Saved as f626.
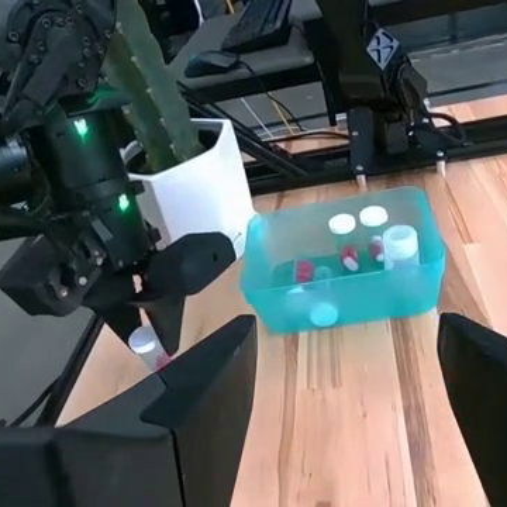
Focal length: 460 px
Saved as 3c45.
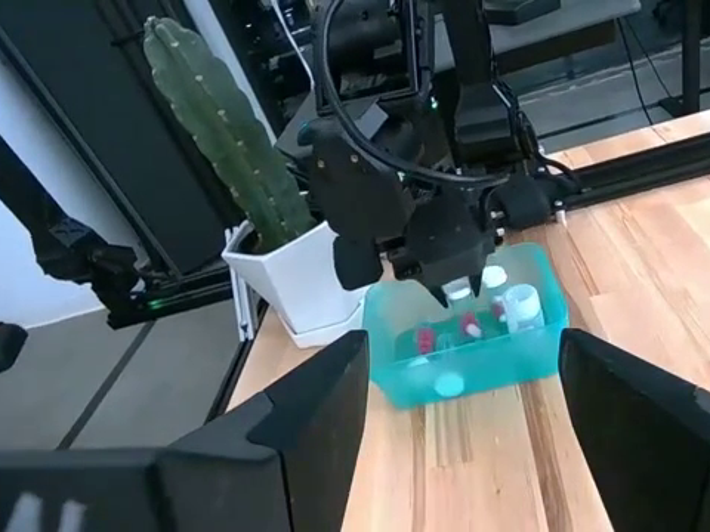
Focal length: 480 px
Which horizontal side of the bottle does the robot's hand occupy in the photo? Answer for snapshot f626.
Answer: right
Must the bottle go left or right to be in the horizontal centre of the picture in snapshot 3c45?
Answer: left
